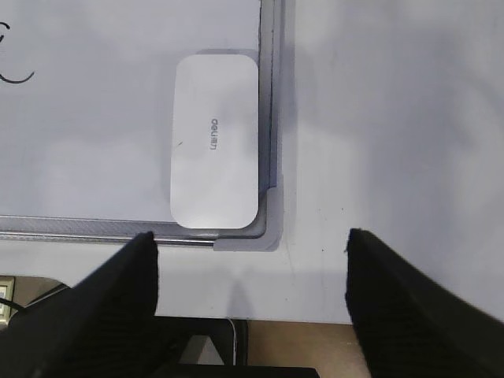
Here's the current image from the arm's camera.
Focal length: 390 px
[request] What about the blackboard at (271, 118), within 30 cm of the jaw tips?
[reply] yes
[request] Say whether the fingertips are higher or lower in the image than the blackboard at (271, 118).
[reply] In the image, the fingertips appear lower than the blackboard at (271, 118).
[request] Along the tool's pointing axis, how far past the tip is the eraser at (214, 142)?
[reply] About 156 mm along the axis.
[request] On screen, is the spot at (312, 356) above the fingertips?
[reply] No.
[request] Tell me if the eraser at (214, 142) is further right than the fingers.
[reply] no
